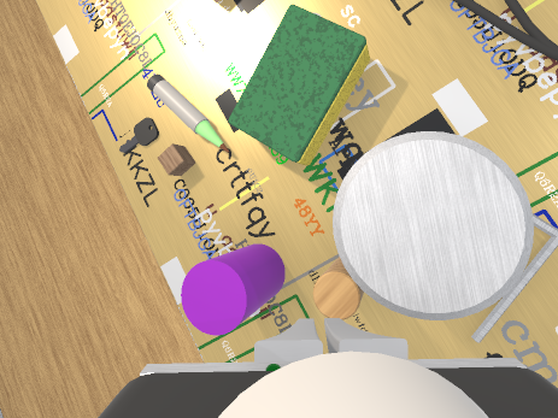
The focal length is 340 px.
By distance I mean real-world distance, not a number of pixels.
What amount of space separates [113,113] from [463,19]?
29.7cm

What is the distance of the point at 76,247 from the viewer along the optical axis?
1.280 metres

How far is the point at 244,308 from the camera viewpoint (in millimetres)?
202

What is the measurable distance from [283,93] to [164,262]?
0.177m

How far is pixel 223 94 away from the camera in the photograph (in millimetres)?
278

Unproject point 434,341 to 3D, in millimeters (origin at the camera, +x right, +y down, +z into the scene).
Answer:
(105, 88, 233)

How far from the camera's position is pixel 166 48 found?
0.295 meters

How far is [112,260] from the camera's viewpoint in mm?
1227

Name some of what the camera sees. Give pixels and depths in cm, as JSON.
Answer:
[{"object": "cylinder", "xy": [336, 293], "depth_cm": 19.0}, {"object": "marker", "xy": [183, 110], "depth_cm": 27.3}, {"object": "can", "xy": [433, 225], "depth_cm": 12.8}, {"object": "sponge", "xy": [300, 84], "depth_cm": 21.9}, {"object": "hex key", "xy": [526, 278], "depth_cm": 20.8}, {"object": "block", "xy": [176, 160], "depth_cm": 27.4}]

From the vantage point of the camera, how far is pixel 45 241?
1.330m

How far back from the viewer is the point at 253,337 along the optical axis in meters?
0.278

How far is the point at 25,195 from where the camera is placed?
1358 millimetres

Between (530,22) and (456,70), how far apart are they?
0.163ft

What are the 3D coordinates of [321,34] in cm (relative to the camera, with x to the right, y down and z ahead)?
(2.8, -11.4, 21.3)

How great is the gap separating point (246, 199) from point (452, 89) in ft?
0.557
